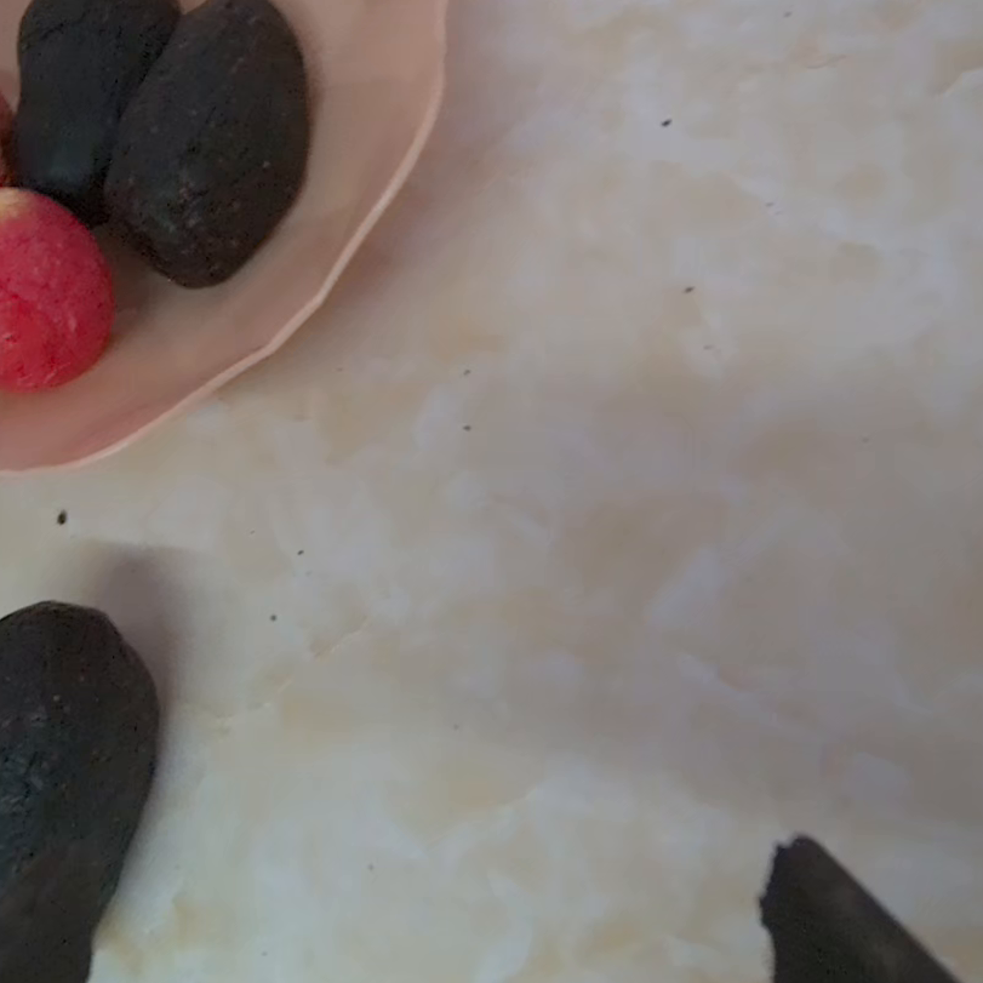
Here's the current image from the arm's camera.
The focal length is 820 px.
Prompt: In a mirrored copy of this image, which would be further right, the avocado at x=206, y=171 or the red fruit at x=12, y=287?
(A) the red fruit
(B) the avocado
Response: A

Prompt: Relative to the avocado, is the camera's pointing error a leftward one?
(A) yes
(B) no
Response: B

